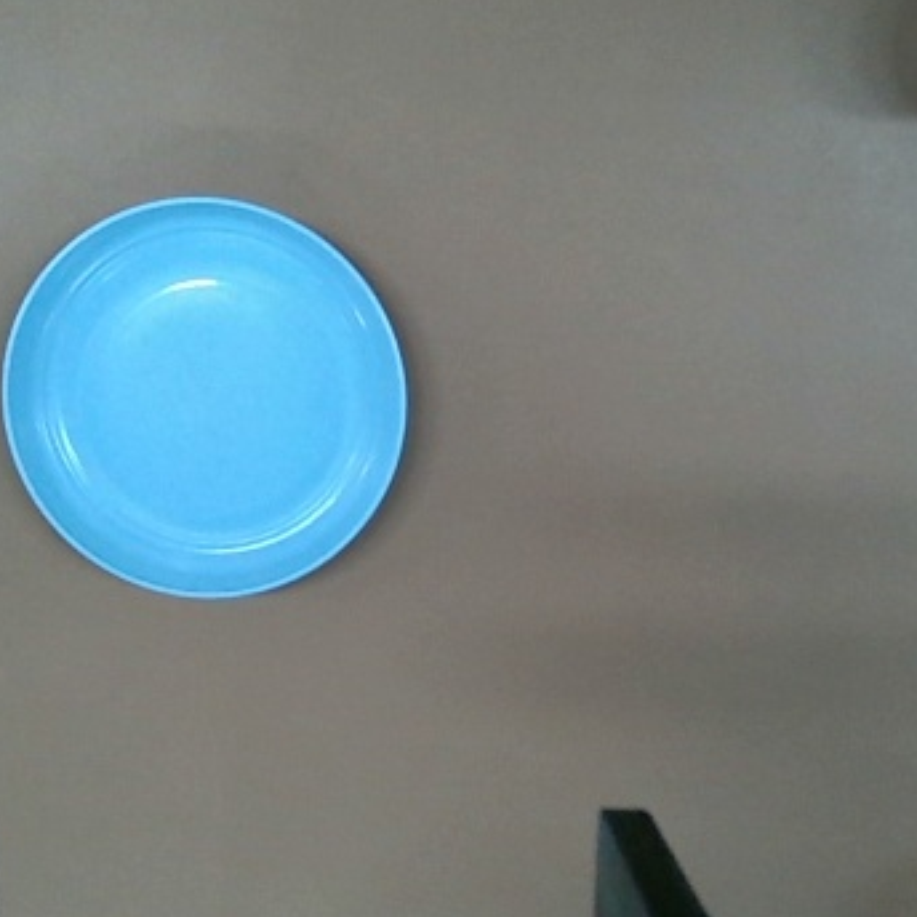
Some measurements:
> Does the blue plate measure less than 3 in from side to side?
no
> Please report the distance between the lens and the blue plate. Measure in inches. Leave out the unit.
20.5
